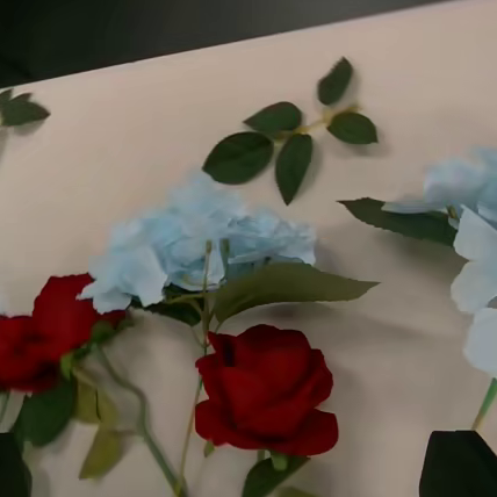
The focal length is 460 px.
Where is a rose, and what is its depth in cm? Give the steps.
Position in the image: (266, 391)
Endpoints: (204, 390), (331, 390)
Span in pixels = 331 - 204 = 127 px
Actual span ≈ 8.1 cm
Distance = focal length · actual span / span in pixels = 460 · 8.1 / 127 = 29.3 cm
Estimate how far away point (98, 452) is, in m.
0.39
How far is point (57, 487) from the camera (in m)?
0.41
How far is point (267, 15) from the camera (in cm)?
146.7
